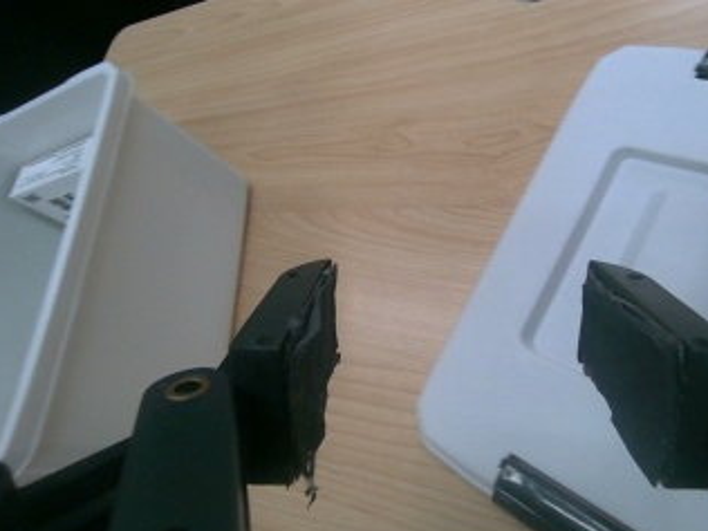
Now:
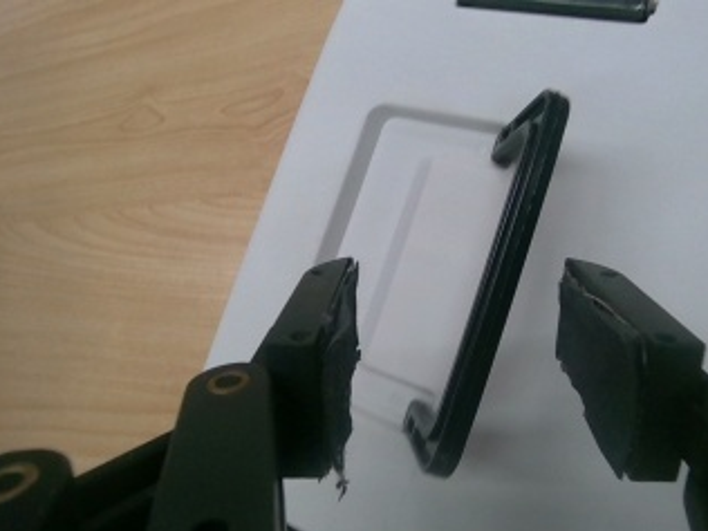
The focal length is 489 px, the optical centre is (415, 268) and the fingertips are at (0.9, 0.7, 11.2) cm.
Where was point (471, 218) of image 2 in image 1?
[700, 241]
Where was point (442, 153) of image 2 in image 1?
[675, 189]
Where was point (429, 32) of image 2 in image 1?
[671, 96]
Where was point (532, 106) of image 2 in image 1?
out of view
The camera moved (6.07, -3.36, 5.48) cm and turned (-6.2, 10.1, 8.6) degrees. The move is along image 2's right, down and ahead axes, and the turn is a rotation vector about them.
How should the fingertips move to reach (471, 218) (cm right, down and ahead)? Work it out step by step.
Match in image 1: (700, 241)
Lens distortion: small
Corrected for the turn = (700, 241) rotated by (6.2, -10.1, -8.6) degrees = (588, 158)
Disparity in x = 588 - 471 = 117 px
Pixels from centre = 588 - 415 = 173 px
Depth = (focal length * move right - pixels from centre * move ahead) / disparity = (489 * 6.07 - 173 * 5.48) / 117 = (2968.23 - 948.04) / 117 = 2020.19 / 117 = 17.3 cm
Right of the camera = (x - centre x) * depth / focal length = (471 - 415) * 17.3 / 489 = 2.0 cm
Down from the camera = (y - centre y) * depth / focal length = (218 - 268) * 17.3 / 489 = -1.8 cm
Offset = (right, down, depth) - fingertips = (2.0, -1.8, 17.3) - (0.9, 0.7, 11.2) = (1.1, -2.5, 6.1) cm
If I closed now, would that point be between the fingertips? no
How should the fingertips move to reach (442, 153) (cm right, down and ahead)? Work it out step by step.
Match in image 1: (675, 189)
Lens distortion: small
Corrected for the turn = (675, 189) rotated by (6.2, -10.1, -8.6) degrees = (561, 111)
Disparity in x = 561 - 442 = 119 px
Pixels from centre = 561 - 415 = 146 px
Depth = (focal length * move right - pixels from centre * move ahead) / disparity = (489 * 6.07 - 146 * 5.48) / 119 = (2968.23 - 800.08) / 119 = 2168.15 / 119 = 18.2 cm
Right of the camera = (x - centre x) * depth / focal length = (442 - 415) * 18.2 / 489 = 1.0 cm
Down from the camera = (y - centre y) * depth / focal length = (153 - 268) * 18.2 / 489 = -4.3 cm
Offset = (right, down, depth) - fingertips = (1.0, -4.3, 18.2) - (0.9, 0.7, 11.2) = (0.1, -5.0, 7.0) cm
If I closed now, would that point be between the fingertips? no
